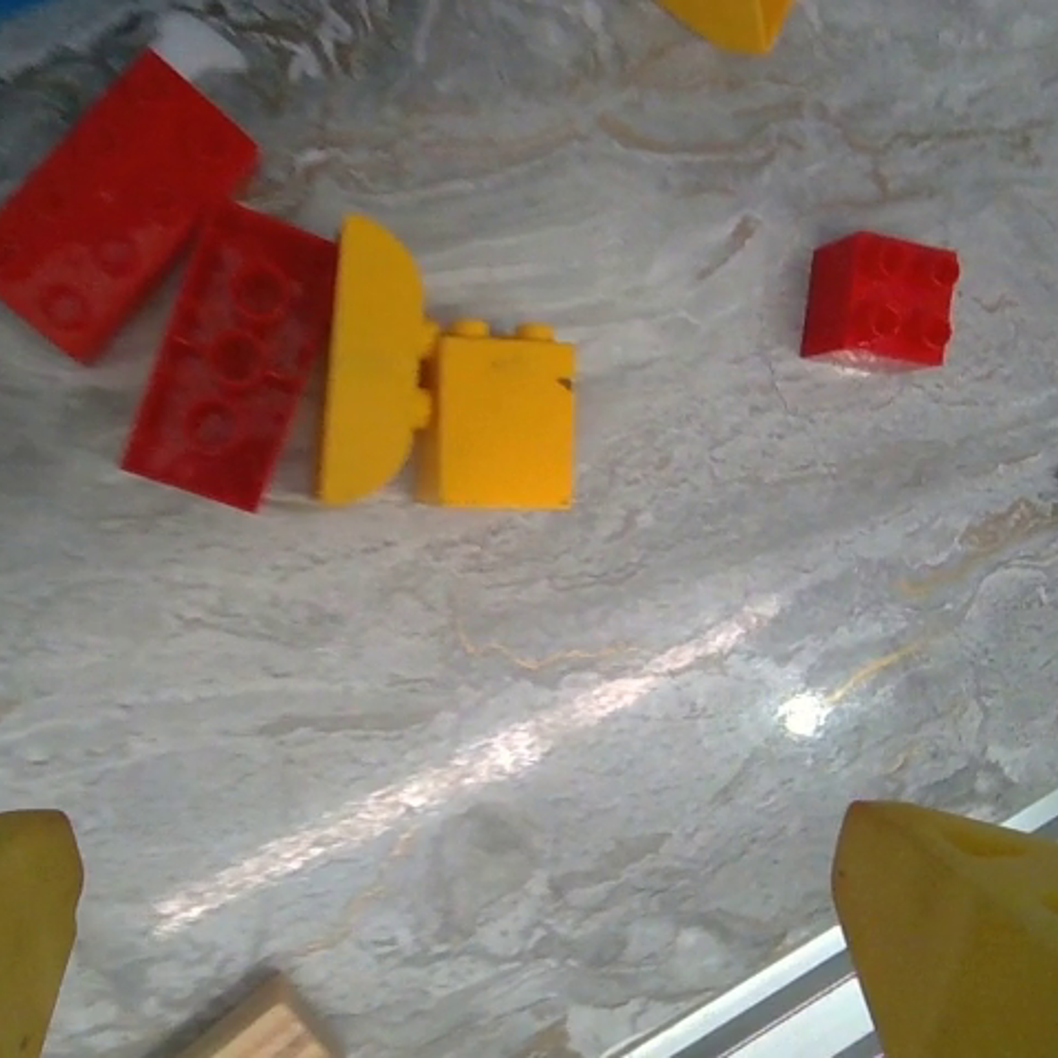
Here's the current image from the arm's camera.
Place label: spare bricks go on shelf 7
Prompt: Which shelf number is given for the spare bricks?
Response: Shelf 7

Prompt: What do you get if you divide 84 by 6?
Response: 14

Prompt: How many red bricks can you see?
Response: Three red bricks

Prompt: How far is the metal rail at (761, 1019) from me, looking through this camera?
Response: That's 10 inches.

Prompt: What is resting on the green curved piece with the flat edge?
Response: The curved piece with the flat edge is yellow, not green, and nothing is resting on it.

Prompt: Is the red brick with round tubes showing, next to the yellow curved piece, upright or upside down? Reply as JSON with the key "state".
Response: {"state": "upside down"}

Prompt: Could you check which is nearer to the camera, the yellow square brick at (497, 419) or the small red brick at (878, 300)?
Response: Closer: the yellow square brick

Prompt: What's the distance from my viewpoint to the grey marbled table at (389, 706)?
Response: Maybe 9 inches.

